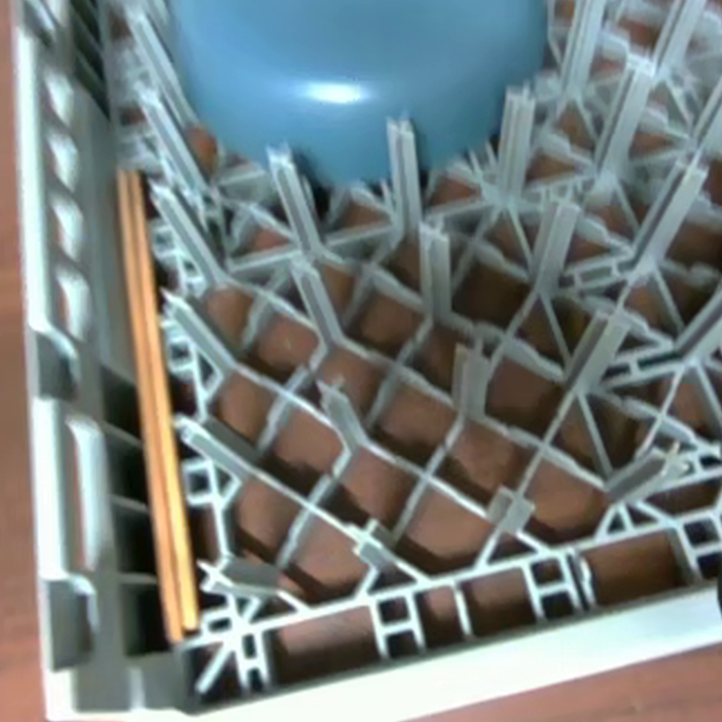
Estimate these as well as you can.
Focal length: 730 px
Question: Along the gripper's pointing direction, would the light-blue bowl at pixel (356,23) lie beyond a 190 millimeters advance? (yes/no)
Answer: yes

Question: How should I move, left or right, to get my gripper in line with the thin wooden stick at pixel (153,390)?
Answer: left

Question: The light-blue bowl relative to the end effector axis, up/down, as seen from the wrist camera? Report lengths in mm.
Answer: 57 millimeters up

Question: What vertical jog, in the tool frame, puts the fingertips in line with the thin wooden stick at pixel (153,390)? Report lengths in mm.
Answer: 105 millimeters down

